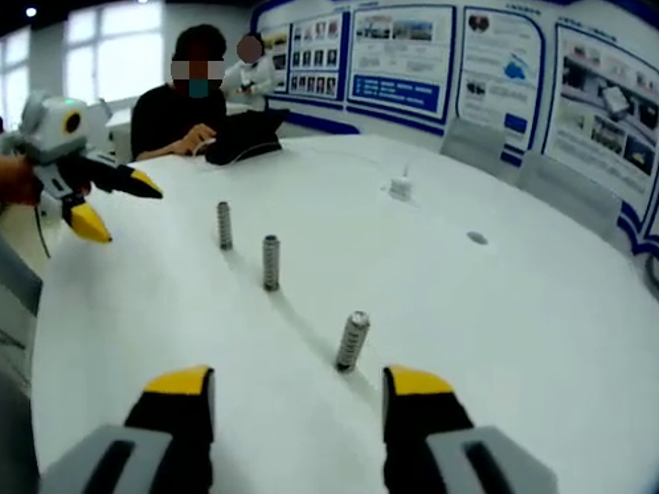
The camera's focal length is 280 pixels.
Compute the depth of the spot at (171, 212) in camera coordinates. [inches] Digits only. 14.8
In the actual world, the spot at (357, 23) is how far from the spot at (171, 212) in inches? Digits only. 114.4
the spot at (225, 180) or the spot at (74, 260) nearer to camera spot at (74, 260)
How far into the scene is the spot at (117, 151), counting from the camera in inches? Digits only. 77.1
Work out whether the spot at (405, 319) or the spot at (357, 23) is the more distant one. spot at (357, 23)
Please tell me the depth of the spot at (226, 64) as seen from the camera. [inches] Digits only. 145.4
Can you estimate how far the spot at (117, 151) is from the spot at (225, 180) in inches? Digits only. 95.6
